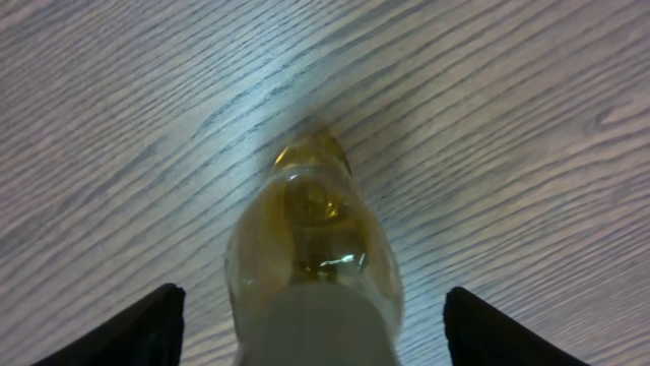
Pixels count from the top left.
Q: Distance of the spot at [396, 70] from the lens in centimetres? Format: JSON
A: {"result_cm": 19.3}
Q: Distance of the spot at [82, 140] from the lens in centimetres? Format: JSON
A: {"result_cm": 19.6}
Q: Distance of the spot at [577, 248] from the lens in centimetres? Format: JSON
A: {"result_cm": 22.3}
